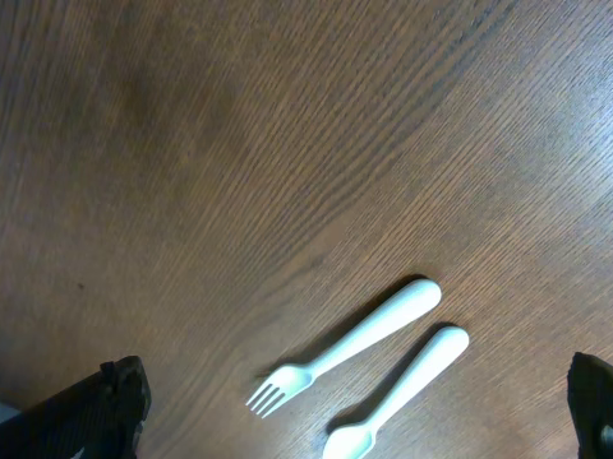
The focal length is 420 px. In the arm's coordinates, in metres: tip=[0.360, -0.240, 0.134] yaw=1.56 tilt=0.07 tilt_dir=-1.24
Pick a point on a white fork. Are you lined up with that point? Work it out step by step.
White fork: at (415, 300)
Going straight down, the gripper lands at: (365, 178)
Gap right in the image ≈ 0.032 m
Gap up in the image ≈ -0.073 m
Image right, in the arm's axes = (cos(yaw), sin(yaw)) = (cos(1.56), sin(1.56)) = (0.011, 1.000)
Image up, in the arm's axes = (-sin(yaw), cos(yaw)) = (-1.000, 0.011)
Move = gap right × image right + gap up × image up = 0.032 × (0.011, 1.000) + (-0.073) × (-1.000, 0.011) = (0.073, 0.031) m
Goal = tip + move = (0.360, -0.240) + (0.073, 0.031) = (0.433, -0.209) m
Length of the move = √(0.073² + 0.031²) = 0.079 m
Lined up (within 0.02 m)? 0.079 ≥ 0.02, so no
